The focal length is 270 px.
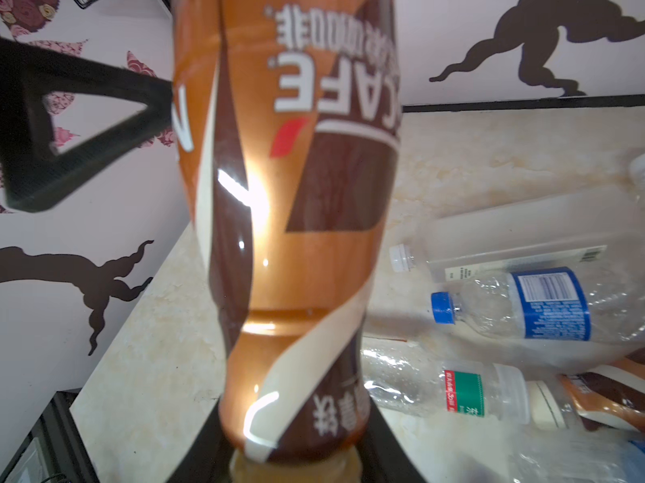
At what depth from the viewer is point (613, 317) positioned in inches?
9.38

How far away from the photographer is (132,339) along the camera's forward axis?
0.487m

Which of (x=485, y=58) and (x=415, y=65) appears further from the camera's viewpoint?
(x=415, y=65)

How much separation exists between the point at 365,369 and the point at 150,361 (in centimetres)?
36.8

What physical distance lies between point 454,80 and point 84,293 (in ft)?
2.541

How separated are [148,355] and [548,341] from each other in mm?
555

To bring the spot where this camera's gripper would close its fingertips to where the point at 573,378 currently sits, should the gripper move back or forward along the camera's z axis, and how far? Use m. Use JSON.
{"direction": "forward", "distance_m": 0.147}

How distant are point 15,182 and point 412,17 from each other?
496 millimetres

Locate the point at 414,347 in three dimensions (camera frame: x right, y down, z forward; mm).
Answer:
(100, 110, 319)

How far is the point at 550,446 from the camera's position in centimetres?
25.3

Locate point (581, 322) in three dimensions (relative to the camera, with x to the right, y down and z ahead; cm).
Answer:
(20.3, 5.9, 24.2)

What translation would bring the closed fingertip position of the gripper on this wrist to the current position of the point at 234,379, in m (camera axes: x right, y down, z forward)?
(-0.008, -0.018, -0.037)

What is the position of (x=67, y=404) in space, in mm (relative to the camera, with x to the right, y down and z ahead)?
(-492, 297, 486)

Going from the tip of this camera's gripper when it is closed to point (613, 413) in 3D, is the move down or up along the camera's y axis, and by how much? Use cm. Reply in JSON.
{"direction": "down", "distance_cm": 6.7}

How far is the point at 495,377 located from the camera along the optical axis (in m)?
0.246

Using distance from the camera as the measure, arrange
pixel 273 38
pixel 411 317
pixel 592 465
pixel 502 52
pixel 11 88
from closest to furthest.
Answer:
pixel 273 38 → pixel 11 88 → pixel 592 465 → pixel 411 317 → pixel 502 52

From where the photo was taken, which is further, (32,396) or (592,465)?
(32,396)

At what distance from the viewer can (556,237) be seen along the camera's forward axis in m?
0.273

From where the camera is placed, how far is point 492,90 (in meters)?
0.440

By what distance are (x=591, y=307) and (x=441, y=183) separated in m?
0.208

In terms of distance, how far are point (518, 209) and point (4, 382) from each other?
816 millimetres

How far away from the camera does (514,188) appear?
0.359 m

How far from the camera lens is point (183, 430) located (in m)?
0.371

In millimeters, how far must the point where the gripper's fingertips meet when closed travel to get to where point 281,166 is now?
76

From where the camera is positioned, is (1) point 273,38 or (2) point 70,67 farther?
(2) point 70,67

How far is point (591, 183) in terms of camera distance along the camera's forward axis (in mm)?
332

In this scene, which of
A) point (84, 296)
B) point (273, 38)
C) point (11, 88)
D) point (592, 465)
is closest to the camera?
point (273, 38)
